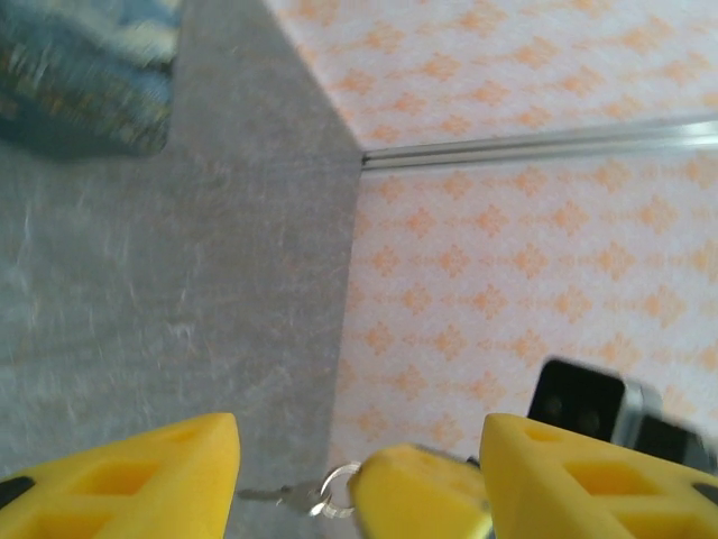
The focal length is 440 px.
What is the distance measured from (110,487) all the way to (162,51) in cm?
25.6

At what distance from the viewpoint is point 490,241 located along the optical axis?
0.753 metres

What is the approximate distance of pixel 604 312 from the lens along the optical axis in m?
0.664

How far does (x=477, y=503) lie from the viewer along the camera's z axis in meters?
0.129

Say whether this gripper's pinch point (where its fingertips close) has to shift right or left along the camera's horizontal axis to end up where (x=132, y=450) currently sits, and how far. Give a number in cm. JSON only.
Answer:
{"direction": "left", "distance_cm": 3.8}

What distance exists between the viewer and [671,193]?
674 mm

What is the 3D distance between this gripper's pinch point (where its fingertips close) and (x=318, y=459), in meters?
0.583

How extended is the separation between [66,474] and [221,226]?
37.6 centimetres

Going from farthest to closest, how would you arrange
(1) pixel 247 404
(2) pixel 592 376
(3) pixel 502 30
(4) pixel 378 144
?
(4) pixel 378 144 → (3) pixel 502 30 → (1) pixel 247 404 → (2) pixel 592 376

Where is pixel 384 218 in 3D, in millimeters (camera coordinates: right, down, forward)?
(58, -98, 836)

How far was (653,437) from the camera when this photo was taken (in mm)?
160

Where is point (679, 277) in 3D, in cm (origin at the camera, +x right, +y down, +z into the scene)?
(47.9, 1.1, 64.2)

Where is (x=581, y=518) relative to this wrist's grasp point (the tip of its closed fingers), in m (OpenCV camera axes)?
(0.028, -0.003, -0.038)

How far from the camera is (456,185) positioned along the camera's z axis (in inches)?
31.57

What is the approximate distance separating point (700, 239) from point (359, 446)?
24.13 inches

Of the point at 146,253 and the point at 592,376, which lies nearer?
the point at 592,376

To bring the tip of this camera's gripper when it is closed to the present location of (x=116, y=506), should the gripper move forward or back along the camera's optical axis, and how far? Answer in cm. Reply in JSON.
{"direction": "back", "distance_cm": 3.5}

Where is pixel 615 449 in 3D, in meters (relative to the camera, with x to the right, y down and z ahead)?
(0.044, 0.030, 0.073)

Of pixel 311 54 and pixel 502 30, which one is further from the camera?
pixel 311 54

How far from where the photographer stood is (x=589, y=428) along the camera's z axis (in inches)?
6.76

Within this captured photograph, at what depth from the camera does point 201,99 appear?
396 mm

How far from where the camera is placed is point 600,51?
559mm

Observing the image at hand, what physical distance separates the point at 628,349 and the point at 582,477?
0.682 m

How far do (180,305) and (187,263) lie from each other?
0.123 ft

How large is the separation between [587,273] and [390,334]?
12.98 inches

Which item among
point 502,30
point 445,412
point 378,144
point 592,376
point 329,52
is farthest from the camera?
point 378,144

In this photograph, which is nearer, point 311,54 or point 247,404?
point 247,404
